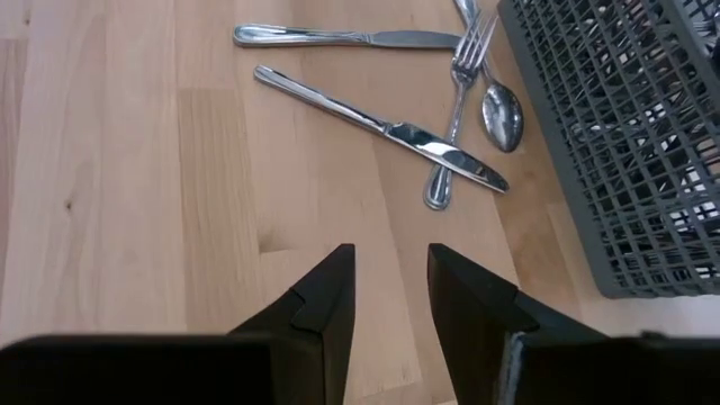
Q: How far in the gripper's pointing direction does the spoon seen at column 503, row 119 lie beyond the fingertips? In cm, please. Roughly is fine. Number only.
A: 23
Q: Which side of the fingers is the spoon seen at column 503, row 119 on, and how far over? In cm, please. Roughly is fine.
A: 12 right
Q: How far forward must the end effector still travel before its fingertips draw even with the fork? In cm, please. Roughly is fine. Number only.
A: 28
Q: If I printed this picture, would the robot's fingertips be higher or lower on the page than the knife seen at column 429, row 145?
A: lower
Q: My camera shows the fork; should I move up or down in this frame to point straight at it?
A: up
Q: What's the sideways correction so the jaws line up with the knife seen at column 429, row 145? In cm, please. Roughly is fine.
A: 5 right
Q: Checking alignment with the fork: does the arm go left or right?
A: right
